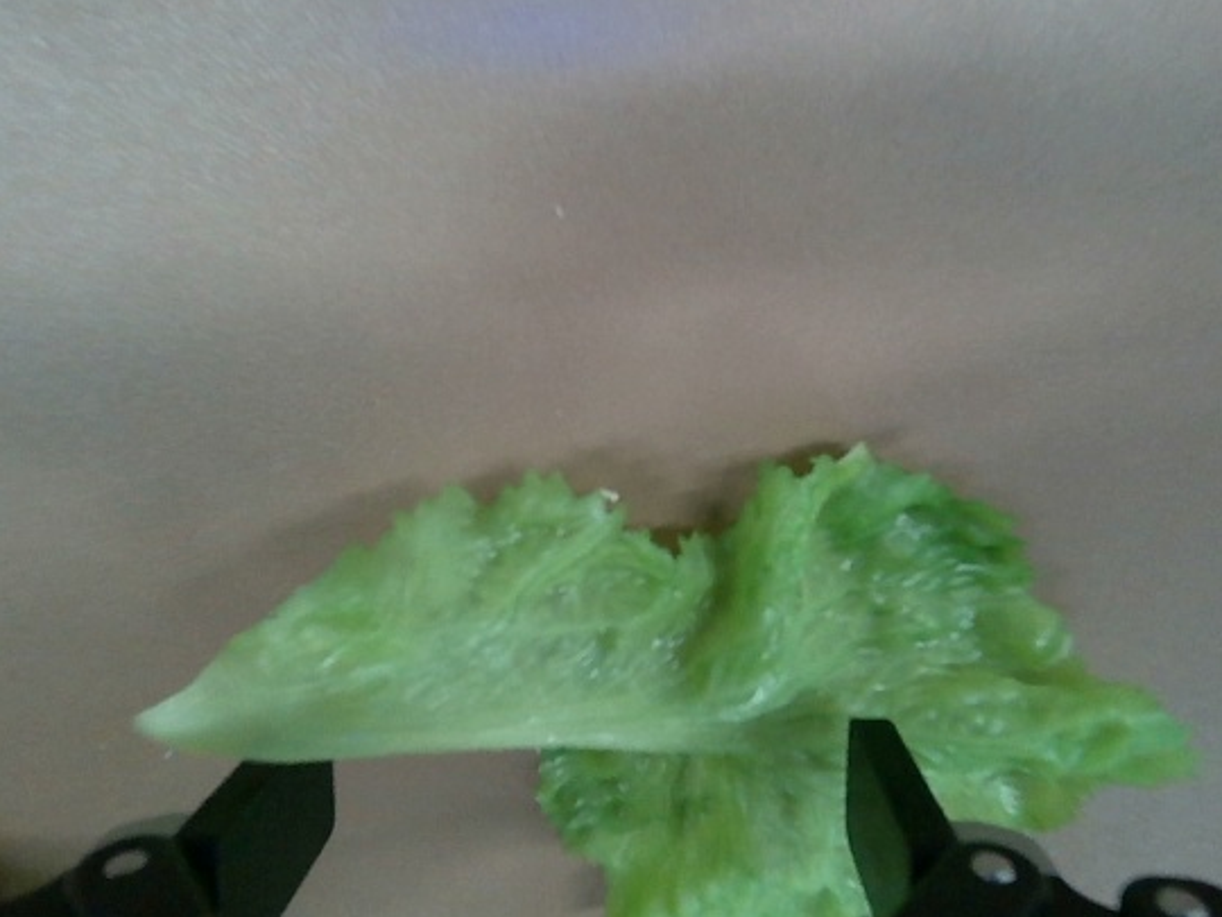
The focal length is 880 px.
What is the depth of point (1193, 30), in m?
0.137
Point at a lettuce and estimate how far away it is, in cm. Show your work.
Position in the image: (673, 653)
Endpoints: (221, 756), (1100, 677)
Size in the image = sqrt((1100 - 221)^2 + (756 - 677)^2) = 883 px
Actual size ≈ 14.6 cm
Depth = focal length * actual size / size in the image = 880 * 14.6 / 883 = 14.6 cm
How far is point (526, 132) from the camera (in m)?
0.136
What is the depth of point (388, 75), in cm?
13.2
